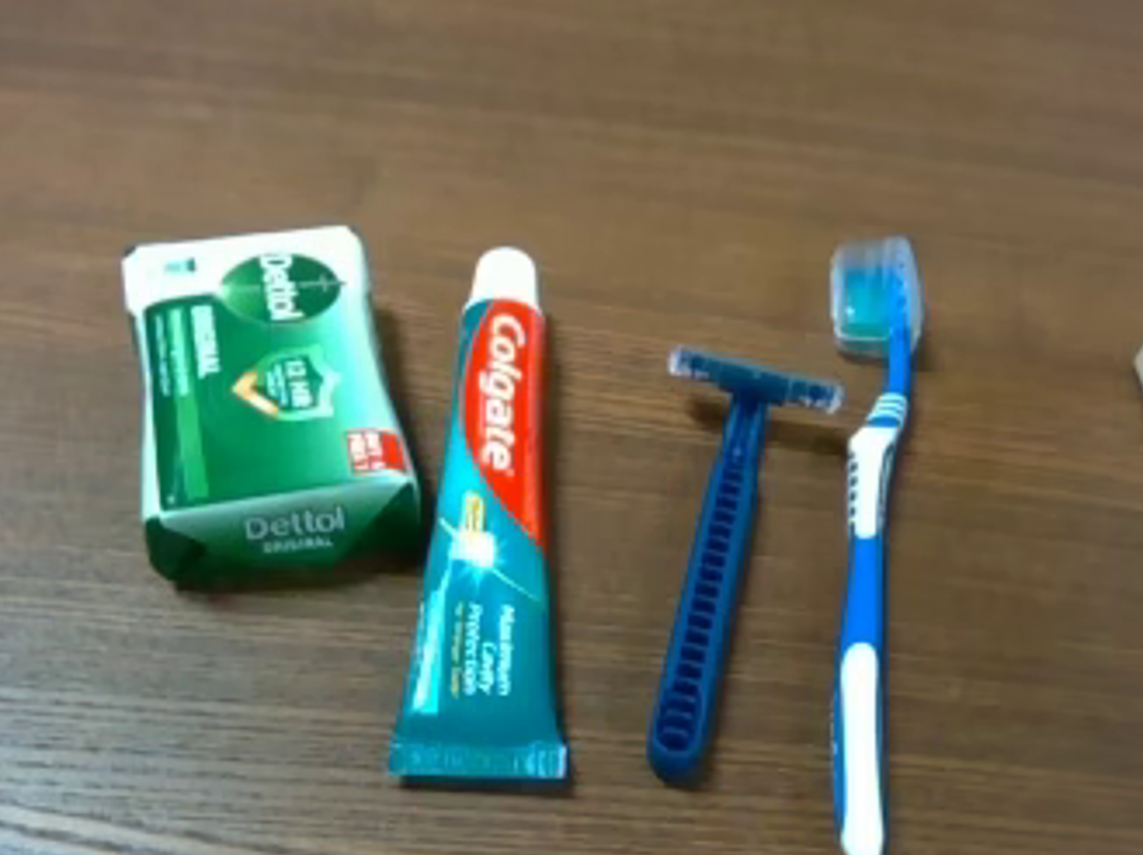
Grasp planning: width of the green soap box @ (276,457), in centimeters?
5.2
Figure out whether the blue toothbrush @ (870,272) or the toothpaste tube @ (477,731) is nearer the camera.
toothpaste tube
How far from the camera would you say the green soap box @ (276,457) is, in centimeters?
23.5
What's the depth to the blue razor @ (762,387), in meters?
0.284
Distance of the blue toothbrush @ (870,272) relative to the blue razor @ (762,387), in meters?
0.065
